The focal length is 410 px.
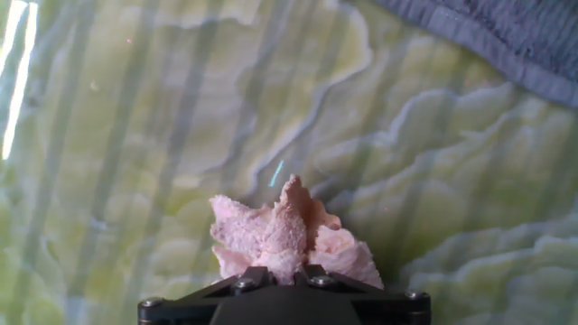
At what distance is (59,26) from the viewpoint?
26.5 centimetres

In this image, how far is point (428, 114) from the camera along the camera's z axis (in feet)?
0.837

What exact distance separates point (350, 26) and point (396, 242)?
14.0cm

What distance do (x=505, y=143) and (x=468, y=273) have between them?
86mm

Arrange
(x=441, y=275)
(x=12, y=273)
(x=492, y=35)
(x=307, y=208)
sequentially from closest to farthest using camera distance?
(x=307, y=208)
(x=492, y=35)
(x=441, y=275)
(x=12, y=273)

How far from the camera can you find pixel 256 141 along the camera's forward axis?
265mm

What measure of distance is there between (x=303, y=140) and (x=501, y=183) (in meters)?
0.127

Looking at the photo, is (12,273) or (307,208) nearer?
(307,208)

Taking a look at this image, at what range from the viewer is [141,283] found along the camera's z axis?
28.2 cm

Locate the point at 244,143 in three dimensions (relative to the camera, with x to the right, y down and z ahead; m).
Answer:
(-0.031, -0.010, 0.266)

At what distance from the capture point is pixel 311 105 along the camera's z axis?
0.260m

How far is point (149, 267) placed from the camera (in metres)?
0.280

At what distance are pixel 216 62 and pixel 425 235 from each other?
0.174m

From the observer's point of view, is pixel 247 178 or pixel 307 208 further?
pixel 247 178

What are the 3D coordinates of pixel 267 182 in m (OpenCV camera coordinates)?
(-0.016, 0.016, 0.268)

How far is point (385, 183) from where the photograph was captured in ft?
0.861

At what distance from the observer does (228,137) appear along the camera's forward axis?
26.6 centimetres

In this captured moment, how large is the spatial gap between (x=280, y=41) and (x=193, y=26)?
0.056 metres

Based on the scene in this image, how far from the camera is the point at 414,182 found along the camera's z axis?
0.261 metres

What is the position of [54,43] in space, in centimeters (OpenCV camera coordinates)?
(-15.4, -7.5, 26.7)

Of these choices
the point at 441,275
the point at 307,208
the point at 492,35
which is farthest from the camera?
the point at 441,275

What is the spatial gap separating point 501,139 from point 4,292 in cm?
35.3
